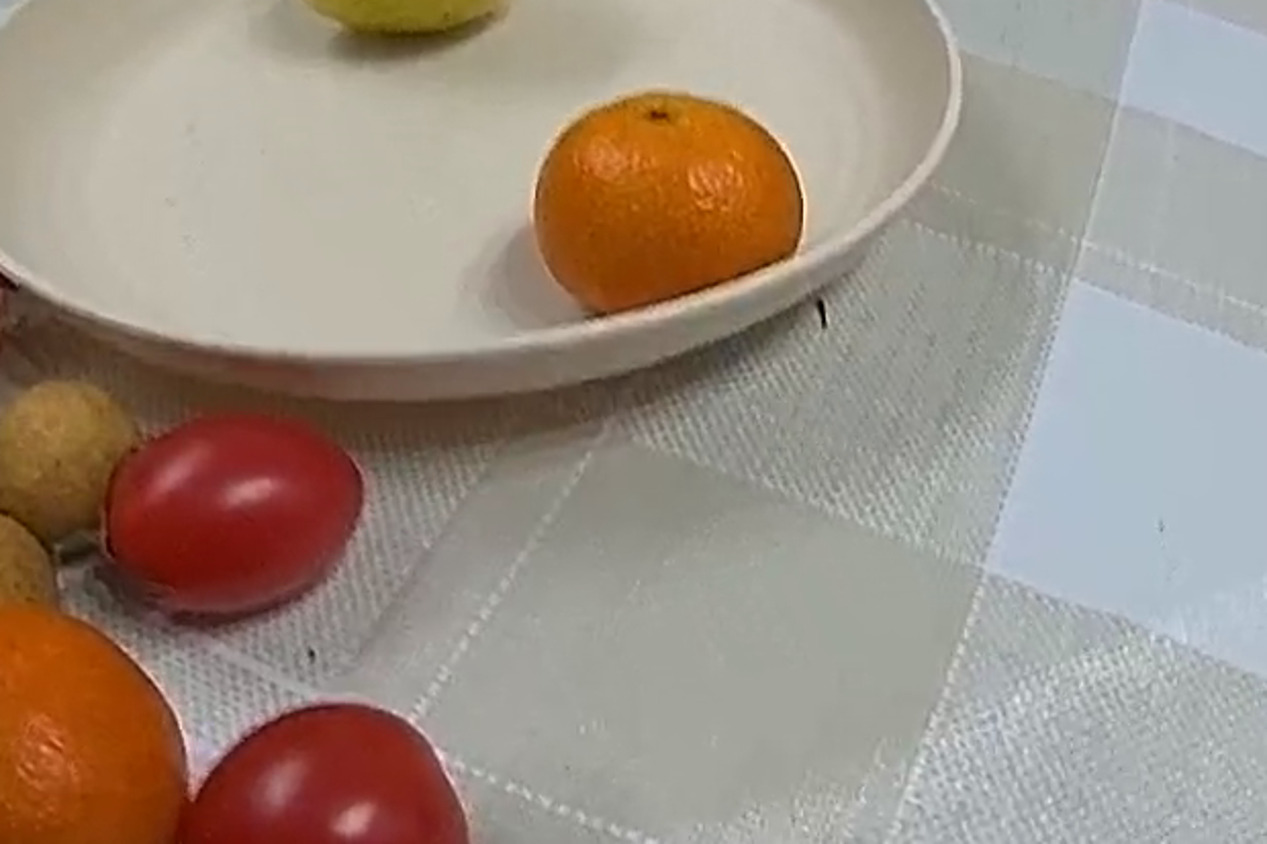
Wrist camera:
If the robot picked up the cream plate at pixel column 182, row 203, which horizontal direction would it need to carry it to reach the small orange at pixel column 667, row 201?
=> right
Is the small orange at pixel column 667, row 201 more than 80 millimetres wide from edge to edge?
=> no
